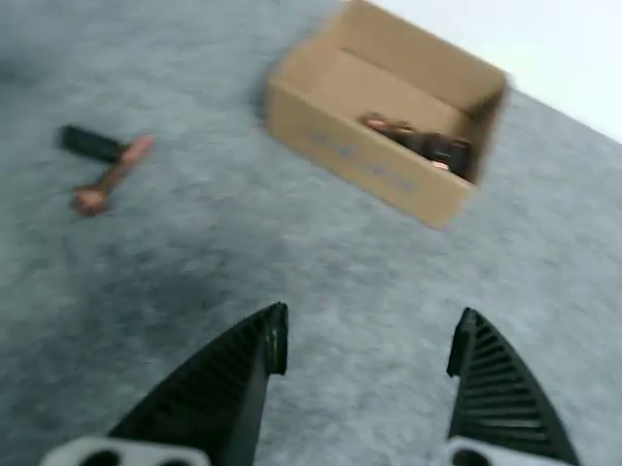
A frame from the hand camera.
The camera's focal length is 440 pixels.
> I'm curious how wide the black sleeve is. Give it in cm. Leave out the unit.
1.7
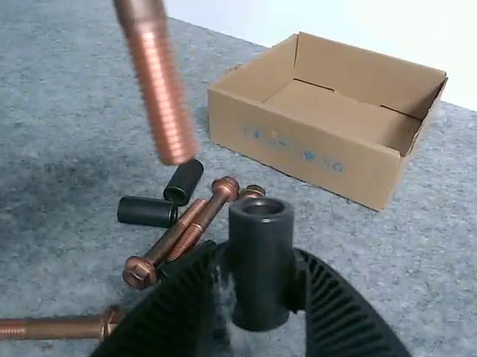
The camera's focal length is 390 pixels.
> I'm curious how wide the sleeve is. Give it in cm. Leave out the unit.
1.9
